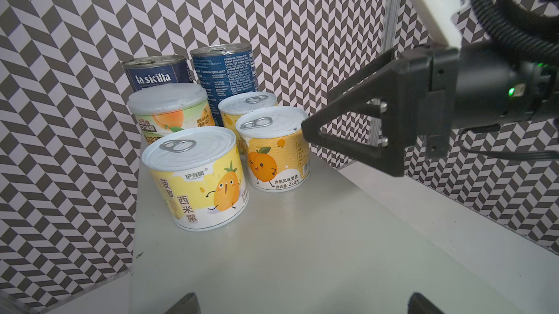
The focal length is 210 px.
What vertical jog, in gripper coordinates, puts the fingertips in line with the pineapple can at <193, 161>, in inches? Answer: It's 1.2 in up.
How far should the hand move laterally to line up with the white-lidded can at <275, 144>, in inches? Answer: 0.8 in to the left, more or less.
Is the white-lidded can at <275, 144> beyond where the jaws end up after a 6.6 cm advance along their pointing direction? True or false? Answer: True.
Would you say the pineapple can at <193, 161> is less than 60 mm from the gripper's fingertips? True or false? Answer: False.
